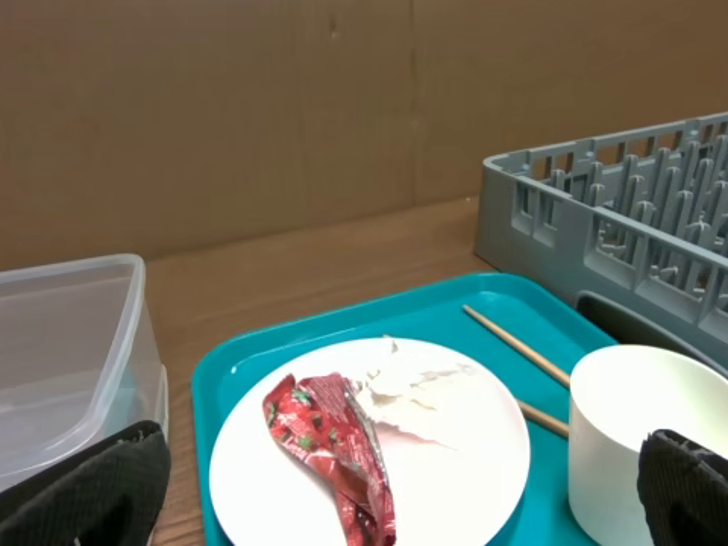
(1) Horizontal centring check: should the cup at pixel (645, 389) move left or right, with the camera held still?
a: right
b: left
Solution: b
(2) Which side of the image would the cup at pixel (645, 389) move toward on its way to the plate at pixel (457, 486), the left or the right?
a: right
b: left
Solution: b
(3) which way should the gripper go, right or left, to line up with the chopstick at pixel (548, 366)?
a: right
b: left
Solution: a
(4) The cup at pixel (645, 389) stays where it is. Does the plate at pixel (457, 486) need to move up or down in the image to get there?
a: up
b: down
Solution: a
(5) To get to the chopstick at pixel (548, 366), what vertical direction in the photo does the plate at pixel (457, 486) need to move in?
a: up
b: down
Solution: a
